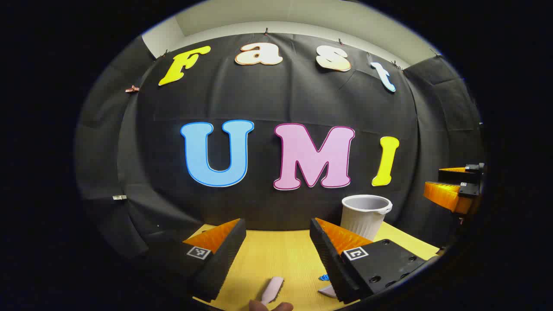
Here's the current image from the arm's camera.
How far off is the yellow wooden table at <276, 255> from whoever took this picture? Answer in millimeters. That's 420 mm.
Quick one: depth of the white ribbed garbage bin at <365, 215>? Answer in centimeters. Somewhere near 35.9 cm.
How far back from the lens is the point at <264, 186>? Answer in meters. 0.528 m, roughly.
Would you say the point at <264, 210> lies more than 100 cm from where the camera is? No
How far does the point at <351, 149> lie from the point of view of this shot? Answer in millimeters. Roughly 520 mm.
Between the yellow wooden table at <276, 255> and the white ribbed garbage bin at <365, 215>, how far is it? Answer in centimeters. Looks like 37.3 cm.
